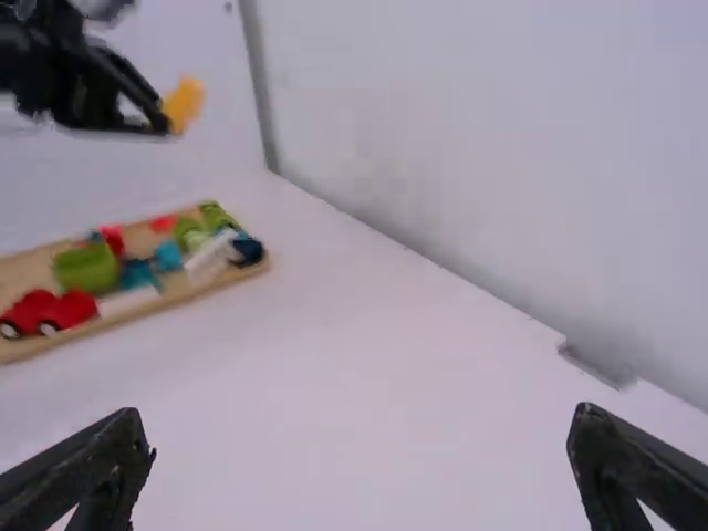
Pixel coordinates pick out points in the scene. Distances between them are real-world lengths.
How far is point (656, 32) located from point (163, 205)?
2.472ft

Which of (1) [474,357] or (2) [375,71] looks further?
(2) [375,71]

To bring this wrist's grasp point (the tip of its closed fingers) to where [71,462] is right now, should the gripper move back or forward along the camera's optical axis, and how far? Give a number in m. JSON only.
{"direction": "back", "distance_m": 0.024}

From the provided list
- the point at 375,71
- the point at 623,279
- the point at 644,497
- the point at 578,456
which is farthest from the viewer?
the point at 375,71

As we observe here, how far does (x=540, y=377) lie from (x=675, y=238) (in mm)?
159

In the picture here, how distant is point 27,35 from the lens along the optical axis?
12.59 inches

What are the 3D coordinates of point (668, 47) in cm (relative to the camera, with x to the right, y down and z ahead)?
(22.5, -16.1, 30.9)

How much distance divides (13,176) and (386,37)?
615 mm

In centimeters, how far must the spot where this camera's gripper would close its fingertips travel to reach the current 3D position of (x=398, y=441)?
26.5

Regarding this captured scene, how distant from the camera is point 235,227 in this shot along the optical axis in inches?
25.41

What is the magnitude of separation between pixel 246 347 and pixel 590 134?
38.0cm

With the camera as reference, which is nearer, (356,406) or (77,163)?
(356,406)

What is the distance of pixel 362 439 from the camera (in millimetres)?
342

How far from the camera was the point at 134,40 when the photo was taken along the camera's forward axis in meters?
0.705

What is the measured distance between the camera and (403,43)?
0.527 m

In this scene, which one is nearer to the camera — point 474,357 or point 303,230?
point 474,357

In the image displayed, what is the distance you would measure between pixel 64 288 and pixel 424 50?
1.650 feet

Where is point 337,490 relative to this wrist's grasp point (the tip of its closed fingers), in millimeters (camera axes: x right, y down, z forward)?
(-13, 121, 212)

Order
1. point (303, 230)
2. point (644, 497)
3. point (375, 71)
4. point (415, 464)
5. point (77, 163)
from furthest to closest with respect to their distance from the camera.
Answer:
point (77, 163) → point (303, 230) → point (375, 71) → point (415, 464) → point (644, 497)

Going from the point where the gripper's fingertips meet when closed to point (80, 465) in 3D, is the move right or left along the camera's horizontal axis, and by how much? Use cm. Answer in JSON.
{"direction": "left", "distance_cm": 4.8}

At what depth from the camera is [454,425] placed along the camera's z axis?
0.349 metres

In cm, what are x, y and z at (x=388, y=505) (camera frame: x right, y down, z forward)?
(2.3, 16.1, 29.5)

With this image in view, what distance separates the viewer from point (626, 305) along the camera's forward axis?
39.7 centimetres

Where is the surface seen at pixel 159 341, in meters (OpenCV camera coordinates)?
(-0.208, 0.075, 0.459)

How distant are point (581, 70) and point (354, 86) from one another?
1.134ft

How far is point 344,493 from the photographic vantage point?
304 mm

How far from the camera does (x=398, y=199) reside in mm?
633
